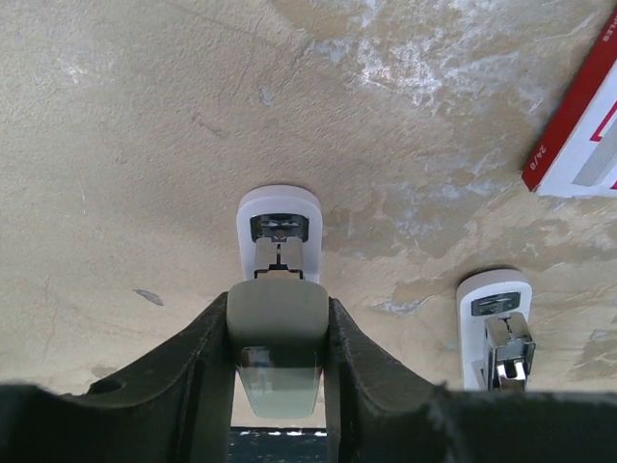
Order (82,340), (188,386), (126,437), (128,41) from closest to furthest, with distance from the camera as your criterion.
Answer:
(126,437) < (188,386) < (128,41) < (82,340)

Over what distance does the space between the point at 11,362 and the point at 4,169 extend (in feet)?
0.443

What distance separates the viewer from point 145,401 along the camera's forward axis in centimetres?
6.0

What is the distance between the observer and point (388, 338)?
0.208 meters

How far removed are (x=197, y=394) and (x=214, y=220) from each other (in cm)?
7.8

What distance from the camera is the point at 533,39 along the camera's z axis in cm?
11.1

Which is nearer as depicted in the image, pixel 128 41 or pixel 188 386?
pixel 188 386

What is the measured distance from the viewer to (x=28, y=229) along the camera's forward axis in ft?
0.498

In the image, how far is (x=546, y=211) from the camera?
15.3cm

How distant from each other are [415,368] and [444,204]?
119mm

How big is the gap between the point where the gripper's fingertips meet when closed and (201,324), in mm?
42

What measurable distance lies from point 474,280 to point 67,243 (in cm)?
16.3

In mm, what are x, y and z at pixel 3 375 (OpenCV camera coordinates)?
(-170, 80, 225)

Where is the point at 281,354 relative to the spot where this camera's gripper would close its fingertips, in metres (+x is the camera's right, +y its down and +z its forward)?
(0.002, 0.010, -0.027)

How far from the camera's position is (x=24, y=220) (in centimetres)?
14.9

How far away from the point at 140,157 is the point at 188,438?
0.089 meters

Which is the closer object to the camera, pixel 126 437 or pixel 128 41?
pixel 126 437

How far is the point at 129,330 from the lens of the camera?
0.198m

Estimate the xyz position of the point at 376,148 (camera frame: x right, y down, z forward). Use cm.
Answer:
(2.2, -2.7, 13.3)

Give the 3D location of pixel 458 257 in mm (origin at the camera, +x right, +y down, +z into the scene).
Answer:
(61, 10, 169)

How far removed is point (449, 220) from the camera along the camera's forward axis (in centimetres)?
15.5

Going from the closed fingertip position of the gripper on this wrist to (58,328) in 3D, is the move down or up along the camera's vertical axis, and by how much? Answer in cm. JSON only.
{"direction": "down", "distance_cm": 2.1}

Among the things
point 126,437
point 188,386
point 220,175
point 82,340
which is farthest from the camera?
point 82,340

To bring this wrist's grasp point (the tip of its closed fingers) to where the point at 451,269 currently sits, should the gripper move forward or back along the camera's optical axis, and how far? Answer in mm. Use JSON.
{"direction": "forward", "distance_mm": 26}

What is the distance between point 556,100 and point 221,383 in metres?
0.126

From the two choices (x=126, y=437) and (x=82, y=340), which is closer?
(x=126, y=437)

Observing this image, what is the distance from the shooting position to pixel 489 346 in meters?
0.173
